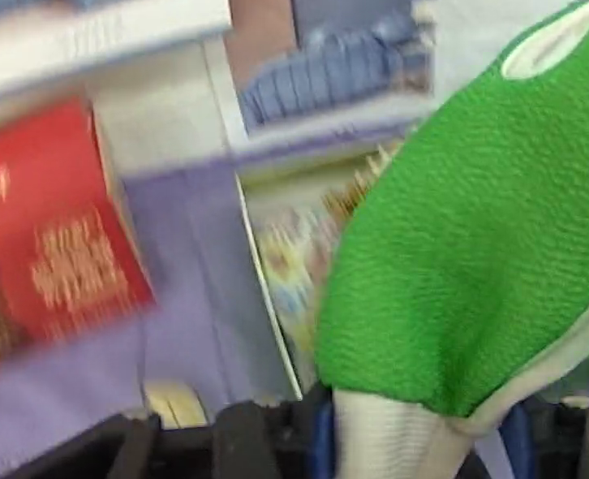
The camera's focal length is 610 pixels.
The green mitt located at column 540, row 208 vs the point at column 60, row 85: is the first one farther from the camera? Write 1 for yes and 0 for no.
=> 0
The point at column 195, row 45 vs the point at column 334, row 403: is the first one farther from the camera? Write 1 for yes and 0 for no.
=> 1
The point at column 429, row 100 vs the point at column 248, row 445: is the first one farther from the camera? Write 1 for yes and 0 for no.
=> 1
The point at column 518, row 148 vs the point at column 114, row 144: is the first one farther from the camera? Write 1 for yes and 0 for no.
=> 0
